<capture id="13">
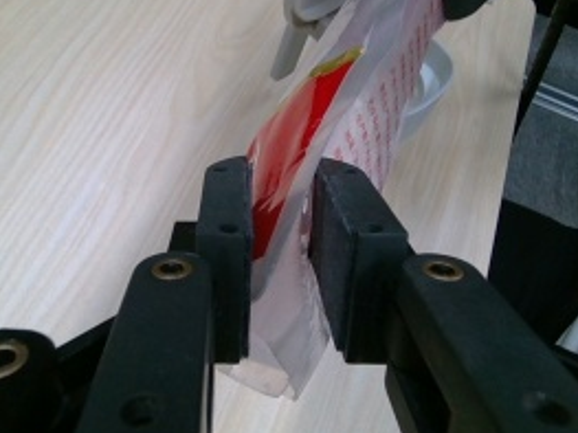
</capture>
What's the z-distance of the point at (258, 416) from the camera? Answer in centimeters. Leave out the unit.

28.6

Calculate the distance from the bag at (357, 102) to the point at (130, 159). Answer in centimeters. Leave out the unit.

25.0

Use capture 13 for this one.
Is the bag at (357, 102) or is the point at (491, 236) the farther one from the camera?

point at (491, 236)

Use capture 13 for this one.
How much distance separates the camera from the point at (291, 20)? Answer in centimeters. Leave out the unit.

27.6

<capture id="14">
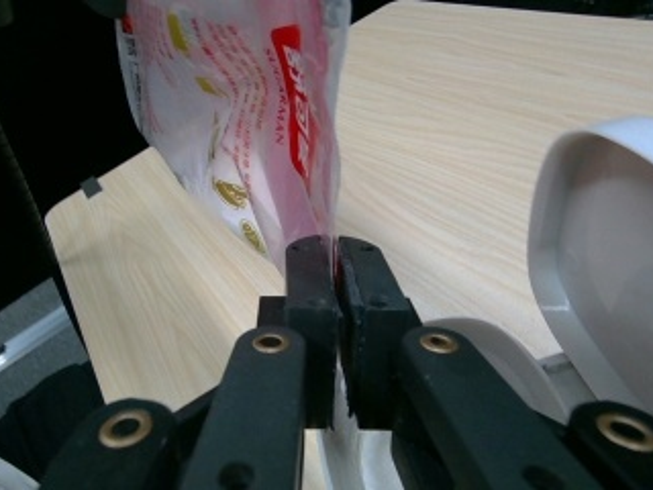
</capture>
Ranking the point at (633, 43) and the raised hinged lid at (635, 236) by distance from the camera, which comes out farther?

point at (633, 43)

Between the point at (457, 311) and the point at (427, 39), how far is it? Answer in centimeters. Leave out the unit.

40.3

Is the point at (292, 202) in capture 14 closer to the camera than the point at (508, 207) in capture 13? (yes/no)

yes

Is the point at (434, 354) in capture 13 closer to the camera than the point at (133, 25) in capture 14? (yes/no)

yes

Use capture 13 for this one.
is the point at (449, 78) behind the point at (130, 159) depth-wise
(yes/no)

no

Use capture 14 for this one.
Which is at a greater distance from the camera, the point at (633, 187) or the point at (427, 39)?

point at (427, 39)

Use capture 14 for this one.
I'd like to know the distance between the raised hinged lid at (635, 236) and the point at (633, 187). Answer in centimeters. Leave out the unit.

1.2

